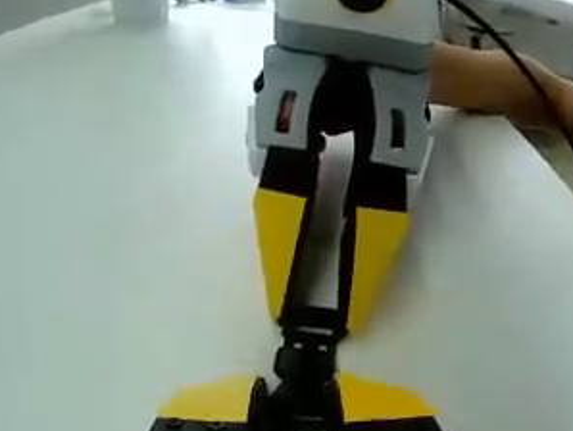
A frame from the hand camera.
How far from the camera would you say the small black plastic buckle seen at (310,351) is? -> 13.0 cm.
How far from the camera would you say the spot at pixel (191,174) is? -> 23.7 cm.
How far from the camera would you say the spot at pixel (204,376) is? -> 12.8 cm.
How far from the camera would you say the spot at pixel (422,320) is? -> 15.0 cm.
How far from the camera would you say the spot at pixel (147,45) is? -> 55.2 cm.
